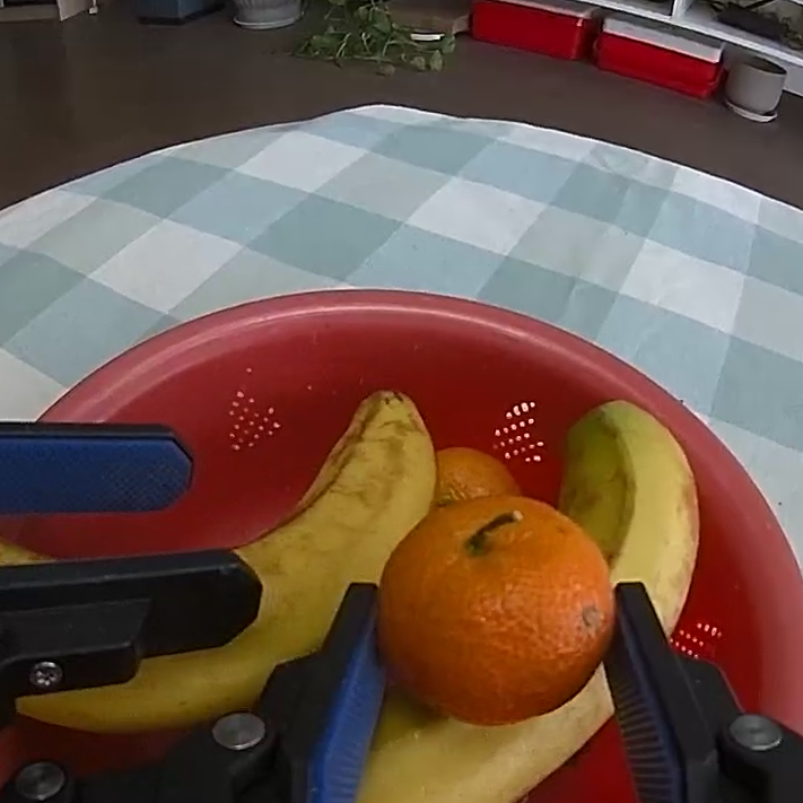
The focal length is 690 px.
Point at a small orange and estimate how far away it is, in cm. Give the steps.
Location: (495, 599)
Endpoints: (380, 610), (613, 610)
Size in pixels = 613 - 380 = 233 px
Physical size ≈ 3.6 cm
Depth = focal length × physical size / size in pixels = 690 × 3.6 / 233 = 10.7 cm
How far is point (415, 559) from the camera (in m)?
0.106
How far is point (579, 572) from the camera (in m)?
0.103
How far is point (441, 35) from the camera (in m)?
1.743
